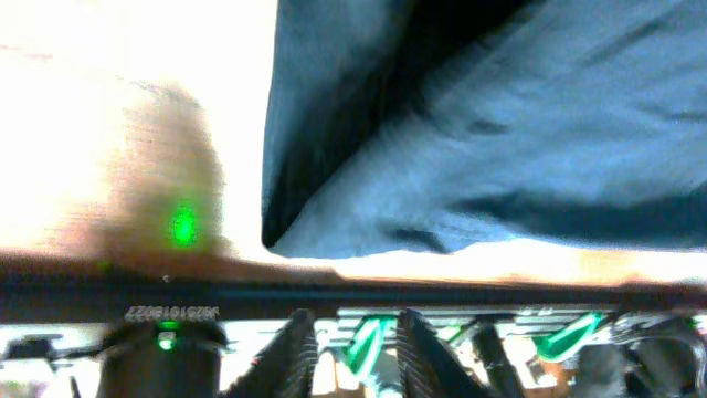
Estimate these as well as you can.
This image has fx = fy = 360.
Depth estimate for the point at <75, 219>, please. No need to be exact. Depth: 162 mm.
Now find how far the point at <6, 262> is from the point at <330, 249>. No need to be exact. approx 161 mm
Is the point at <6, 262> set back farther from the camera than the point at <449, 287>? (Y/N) N
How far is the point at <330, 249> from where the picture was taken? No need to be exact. It's about 202 mm away.
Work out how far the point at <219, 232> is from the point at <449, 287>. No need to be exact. Around 181 mm.
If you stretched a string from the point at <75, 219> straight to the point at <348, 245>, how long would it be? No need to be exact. My estimate is 132 mm.
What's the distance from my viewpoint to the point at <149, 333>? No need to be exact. Maybe 186 mm.
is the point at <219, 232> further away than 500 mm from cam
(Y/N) N
